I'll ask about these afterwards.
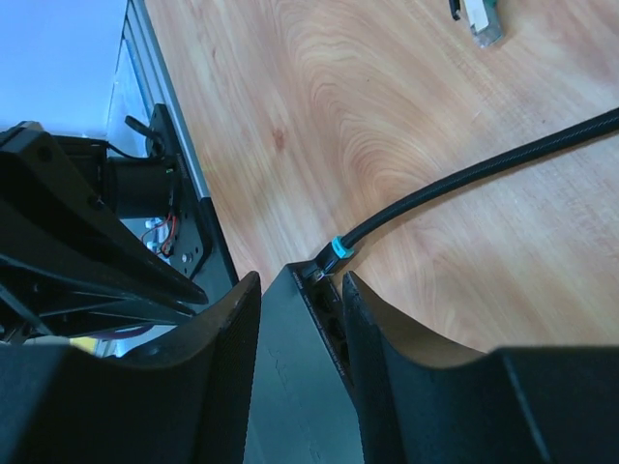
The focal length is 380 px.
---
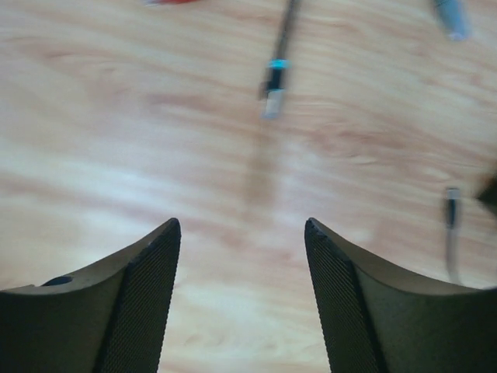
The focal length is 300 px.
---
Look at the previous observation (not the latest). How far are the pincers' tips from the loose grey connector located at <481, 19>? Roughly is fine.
Approximately 5 inches

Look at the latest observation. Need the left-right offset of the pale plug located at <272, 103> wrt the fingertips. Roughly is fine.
1 inch to the right

